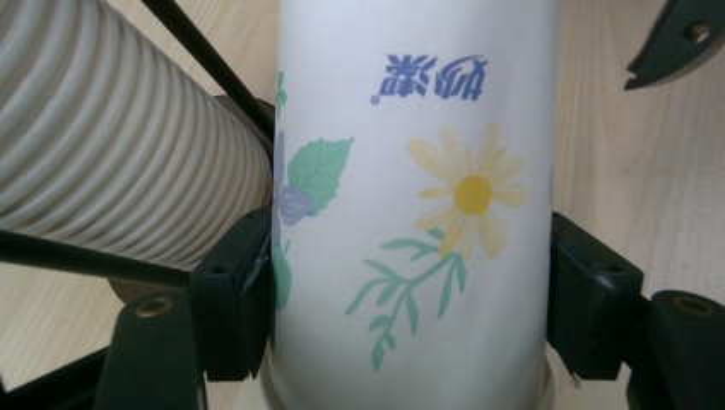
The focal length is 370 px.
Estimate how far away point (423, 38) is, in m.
0.048
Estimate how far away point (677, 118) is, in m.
0.136
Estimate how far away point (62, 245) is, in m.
0.085
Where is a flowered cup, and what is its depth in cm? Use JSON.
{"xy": [416, 81], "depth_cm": 4.8}
